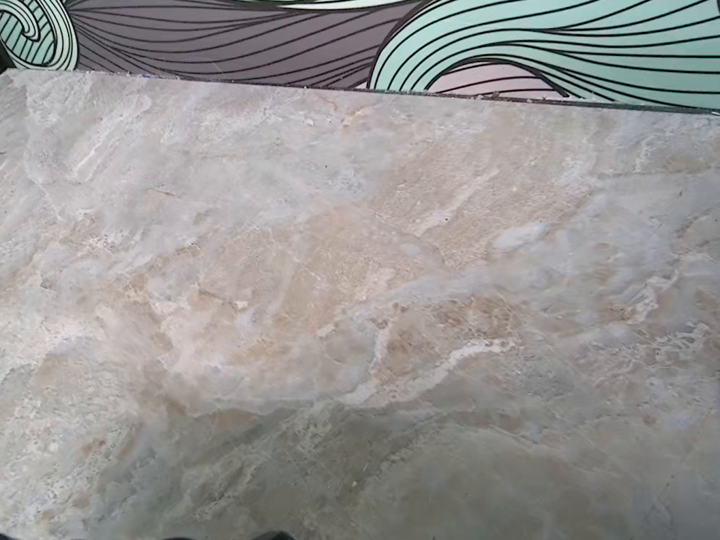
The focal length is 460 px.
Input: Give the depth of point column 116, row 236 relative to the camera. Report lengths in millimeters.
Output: It's roughly 257 millimeters from the lens.
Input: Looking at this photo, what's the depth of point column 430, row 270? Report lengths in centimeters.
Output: About 25.0 centimeters from the camera.
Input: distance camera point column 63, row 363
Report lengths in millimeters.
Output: About 219 millimeters.
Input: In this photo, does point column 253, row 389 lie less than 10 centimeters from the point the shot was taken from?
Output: No
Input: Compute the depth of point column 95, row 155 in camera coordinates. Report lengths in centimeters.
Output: The camera is 29.0 centimeters from point column 95, row 155.
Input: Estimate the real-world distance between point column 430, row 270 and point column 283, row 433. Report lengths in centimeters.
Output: About 10.7 centimeters apart.
